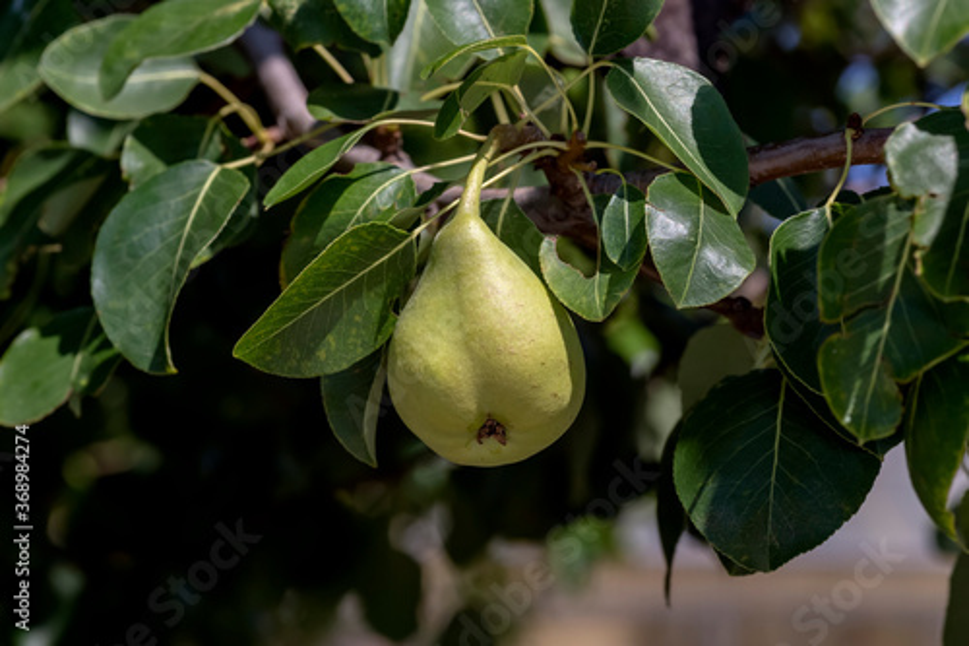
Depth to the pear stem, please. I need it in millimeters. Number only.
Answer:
509
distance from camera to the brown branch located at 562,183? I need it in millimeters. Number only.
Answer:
547
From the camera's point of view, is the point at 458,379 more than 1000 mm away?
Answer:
No
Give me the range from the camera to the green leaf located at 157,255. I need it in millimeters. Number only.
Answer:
564
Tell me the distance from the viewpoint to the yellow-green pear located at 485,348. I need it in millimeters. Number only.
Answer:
473
